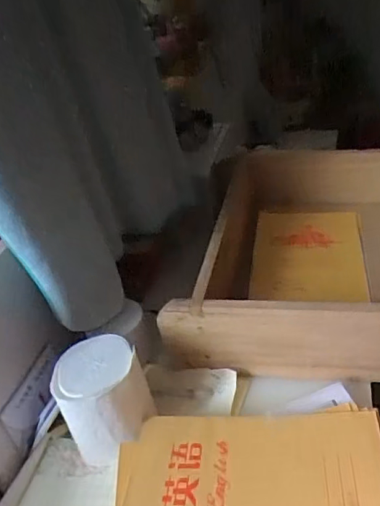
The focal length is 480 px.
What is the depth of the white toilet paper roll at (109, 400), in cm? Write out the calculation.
Edge pixels: (62, 354), (114, 462)
Physical size ≈ 13.5 cm
Size in pixels = √((114 − 62)² + (462 − 354)²) = 120 px
Distance = focal length × physical size ÷ size in pixels = 480 × 13.5 ÷ 120 = 54.0 cm
